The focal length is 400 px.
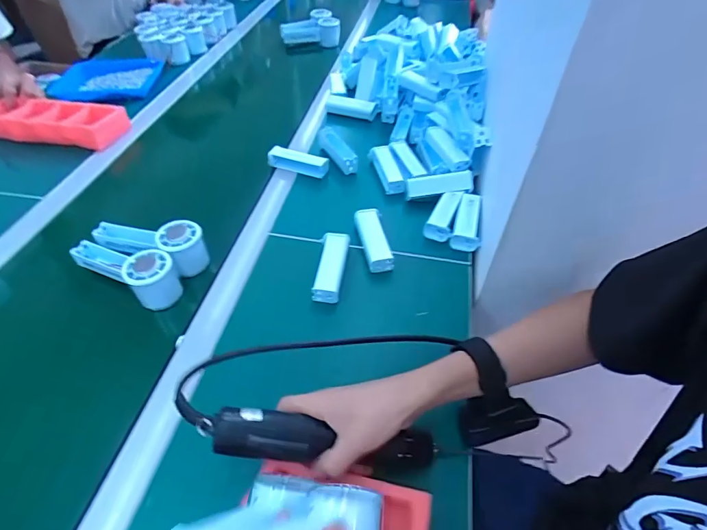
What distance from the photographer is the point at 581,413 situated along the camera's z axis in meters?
0.407

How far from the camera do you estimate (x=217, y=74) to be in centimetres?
129.1

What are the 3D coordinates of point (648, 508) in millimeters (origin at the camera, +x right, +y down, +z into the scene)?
(191, 157, 261)

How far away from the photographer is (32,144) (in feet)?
2.661

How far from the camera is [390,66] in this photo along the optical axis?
964 mm

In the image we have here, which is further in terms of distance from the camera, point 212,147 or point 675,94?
point 212,147

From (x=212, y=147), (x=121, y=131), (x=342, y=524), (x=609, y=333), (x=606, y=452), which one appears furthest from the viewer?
(x=212, y=147)

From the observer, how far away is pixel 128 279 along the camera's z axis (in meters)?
0.483

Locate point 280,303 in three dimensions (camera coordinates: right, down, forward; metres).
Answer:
(-0.107, 0.057, 0.592)

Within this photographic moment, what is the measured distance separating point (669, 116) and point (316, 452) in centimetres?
54.0

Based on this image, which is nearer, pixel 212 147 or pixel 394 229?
pixel 394 229

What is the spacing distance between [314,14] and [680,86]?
107.3 cm

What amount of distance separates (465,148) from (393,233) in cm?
18.9

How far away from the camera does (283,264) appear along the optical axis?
59.2 centimetres

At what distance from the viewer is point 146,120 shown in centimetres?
88.0

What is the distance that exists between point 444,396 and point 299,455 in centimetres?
13.4

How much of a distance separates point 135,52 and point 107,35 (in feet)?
1.486

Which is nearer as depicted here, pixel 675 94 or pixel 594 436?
pixel 594 436

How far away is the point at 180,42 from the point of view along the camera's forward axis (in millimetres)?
1075

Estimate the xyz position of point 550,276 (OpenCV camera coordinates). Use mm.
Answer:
(253, 15, 518)

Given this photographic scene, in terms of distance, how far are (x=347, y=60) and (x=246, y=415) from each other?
3.218 ft

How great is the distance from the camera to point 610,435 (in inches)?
15.34

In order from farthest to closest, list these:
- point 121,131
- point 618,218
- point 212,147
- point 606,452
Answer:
point 212,147
point 121,131
point 618,218
point 606,452
